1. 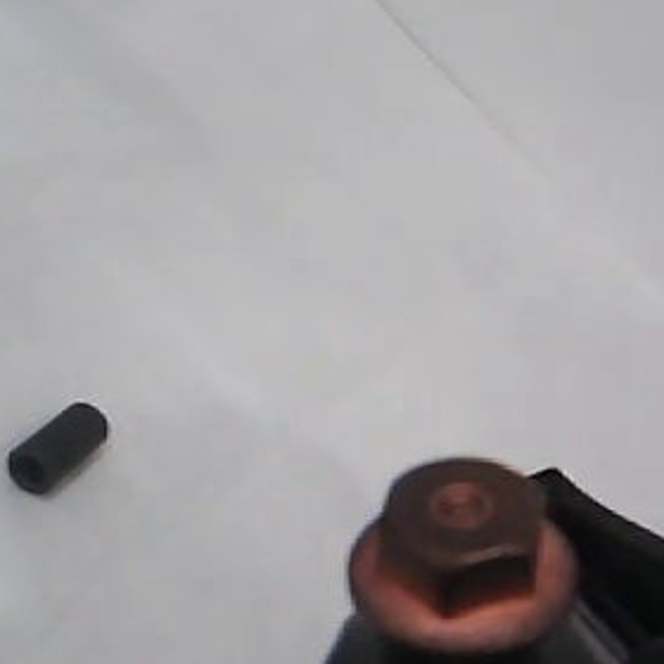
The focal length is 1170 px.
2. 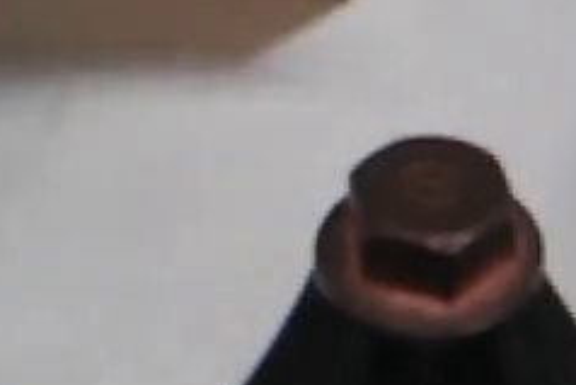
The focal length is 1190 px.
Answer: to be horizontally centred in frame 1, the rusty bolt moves left.
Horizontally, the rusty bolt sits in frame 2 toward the right.
